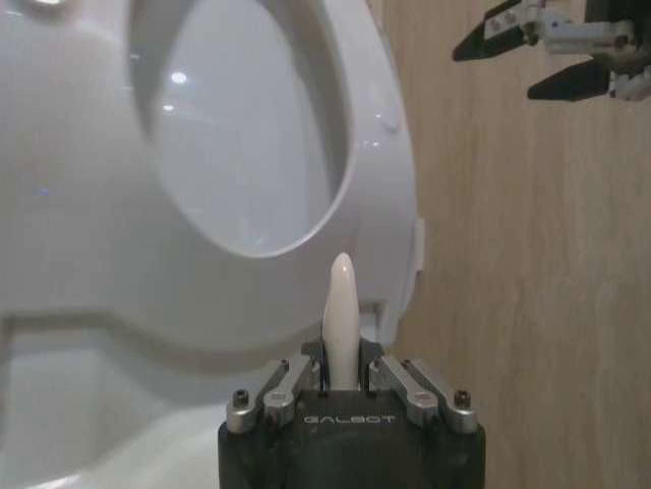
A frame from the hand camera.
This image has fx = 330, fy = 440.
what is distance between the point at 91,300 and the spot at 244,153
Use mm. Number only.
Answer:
181
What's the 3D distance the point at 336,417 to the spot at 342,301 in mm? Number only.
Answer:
69
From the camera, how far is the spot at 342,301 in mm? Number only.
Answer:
178
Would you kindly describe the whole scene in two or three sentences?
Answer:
A glossy white toilet with an oval opening fills the left side of the view, beside a light brown surface with faint streaks. At the bottom, a black gripper marked GALBOT with silvery links is in front of a slim, pale, pointed piece between its jaws. Part of another gripper with dark fingertips shows at the top right.
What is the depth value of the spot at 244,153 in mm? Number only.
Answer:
359
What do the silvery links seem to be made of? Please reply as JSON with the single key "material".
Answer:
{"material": "metal"}
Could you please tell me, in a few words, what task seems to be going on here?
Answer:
Possibly toilet cleaning or handling
